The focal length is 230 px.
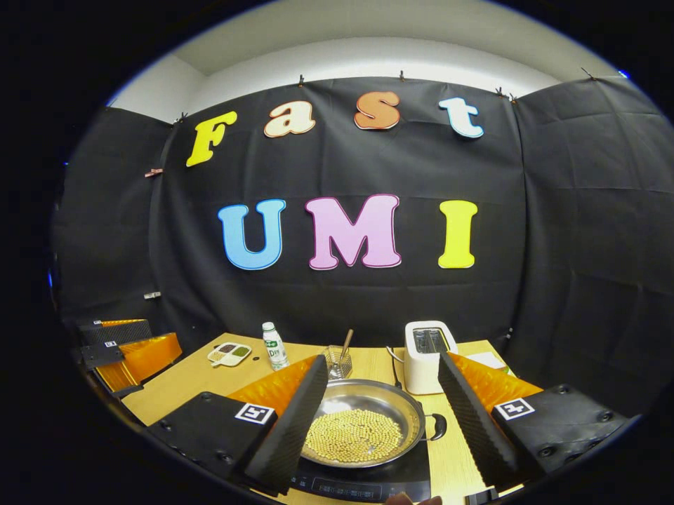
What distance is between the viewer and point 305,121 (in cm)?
92.8

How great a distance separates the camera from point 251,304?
98.3 centimetres

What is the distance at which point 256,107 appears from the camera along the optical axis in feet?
3.058

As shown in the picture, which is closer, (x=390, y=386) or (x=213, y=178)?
(x=390, y=386)

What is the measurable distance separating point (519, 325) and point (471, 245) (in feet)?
1.721

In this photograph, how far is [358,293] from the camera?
94.1cm

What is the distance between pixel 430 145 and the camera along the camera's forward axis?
85.0 cm

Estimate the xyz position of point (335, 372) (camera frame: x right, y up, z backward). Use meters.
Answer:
(-0.021, -0.400, -0.583)

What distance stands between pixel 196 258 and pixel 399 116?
1229 millimetres

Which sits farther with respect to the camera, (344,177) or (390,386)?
(344,177)

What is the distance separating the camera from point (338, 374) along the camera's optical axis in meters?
0.582

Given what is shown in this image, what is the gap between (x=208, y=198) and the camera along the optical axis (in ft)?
3.122

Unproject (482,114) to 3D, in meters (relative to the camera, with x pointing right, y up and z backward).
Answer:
(0.695, 0.831, -0.774)

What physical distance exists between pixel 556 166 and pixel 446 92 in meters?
0.728

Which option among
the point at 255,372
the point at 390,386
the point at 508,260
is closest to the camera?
the point at 390,386

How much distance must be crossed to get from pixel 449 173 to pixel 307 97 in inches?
33.18

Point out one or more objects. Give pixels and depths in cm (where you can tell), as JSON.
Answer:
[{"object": "pot", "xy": [361, 421], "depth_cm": 33.6}, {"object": "side handle", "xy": [439, 426]}]

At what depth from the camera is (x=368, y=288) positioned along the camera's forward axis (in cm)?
93.2
